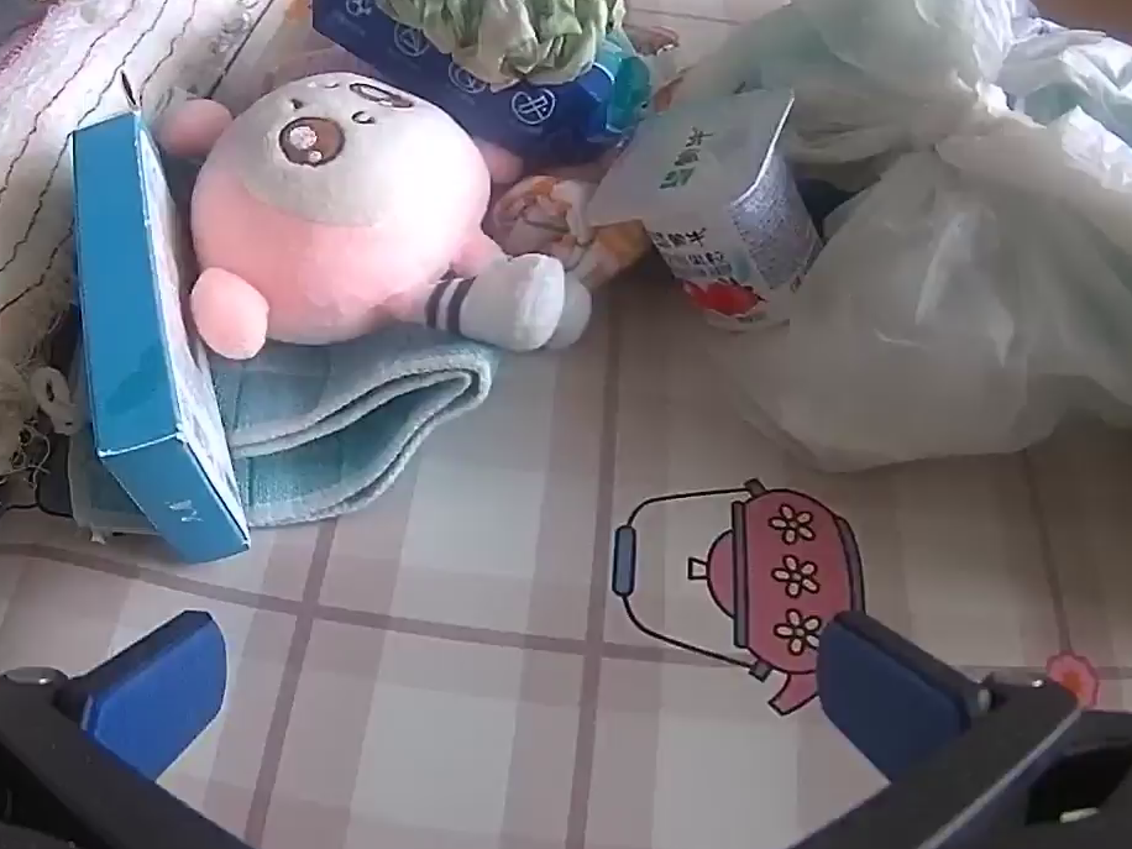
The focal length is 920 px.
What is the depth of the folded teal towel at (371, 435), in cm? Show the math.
True span ≈ 4.6 cm
Edge pixels: (349, 341), (385, 490)
Apparent span = √((385 − 349)² + (490 − 341)²) = 153 px
Distance = focal length × true span ÷ apparent span = 920 × 4.6 ÷ 153 = 27.7 cm
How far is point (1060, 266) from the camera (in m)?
0.245
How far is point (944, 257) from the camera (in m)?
0.253
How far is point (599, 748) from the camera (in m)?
0.230
